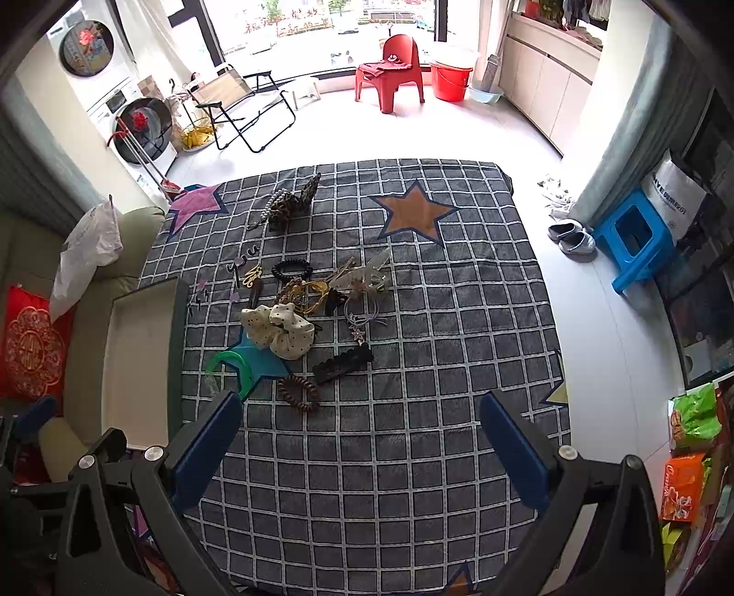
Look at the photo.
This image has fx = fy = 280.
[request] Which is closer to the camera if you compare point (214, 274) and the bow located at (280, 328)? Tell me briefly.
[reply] Closer: the bow located at (280, 328)
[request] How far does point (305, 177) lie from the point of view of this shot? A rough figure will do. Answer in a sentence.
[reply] It's about 528 mm away.
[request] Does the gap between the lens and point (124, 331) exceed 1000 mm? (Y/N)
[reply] N
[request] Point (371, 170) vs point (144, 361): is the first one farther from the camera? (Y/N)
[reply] Y
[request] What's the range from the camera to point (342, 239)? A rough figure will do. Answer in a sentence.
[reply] The depth is 450 mm.
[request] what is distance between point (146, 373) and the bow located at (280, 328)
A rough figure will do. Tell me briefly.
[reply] Roughly 280 mm in a straight line.
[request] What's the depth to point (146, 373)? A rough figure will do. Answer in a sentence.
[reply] The depth is 384 mm.
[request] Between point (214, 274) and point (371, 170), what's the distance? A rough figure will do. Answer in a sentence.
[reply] That's roughly 361 mm.
